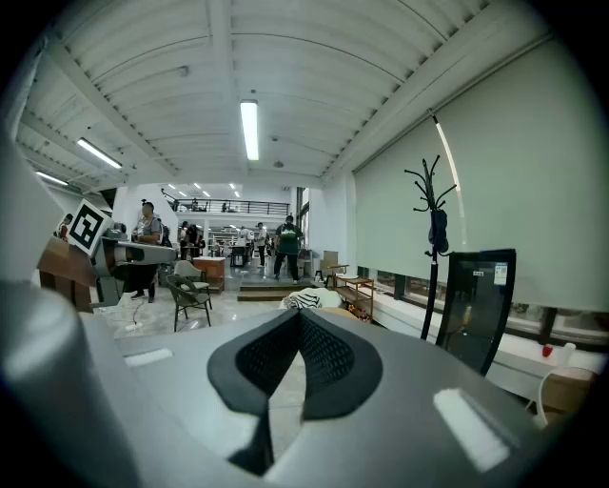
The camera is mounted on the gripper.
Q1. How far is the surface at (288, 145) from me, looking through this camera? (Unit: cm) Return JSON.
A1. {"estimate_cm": 228}

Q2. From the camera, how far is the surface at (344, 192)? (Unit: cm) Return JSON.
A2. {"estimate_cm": 256}

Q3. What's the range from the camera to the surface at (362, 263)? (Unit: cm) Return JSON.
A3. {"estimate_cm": 235}

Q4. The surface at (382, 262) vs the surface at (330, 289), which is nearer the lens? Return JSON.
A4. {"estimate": "surface at (382, 262)"}

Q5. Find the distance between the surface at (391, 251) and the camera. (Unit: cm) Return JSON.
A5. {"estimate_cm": 174}

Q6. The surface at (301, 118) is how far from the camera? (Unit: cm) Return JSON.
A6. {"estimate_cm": 168}

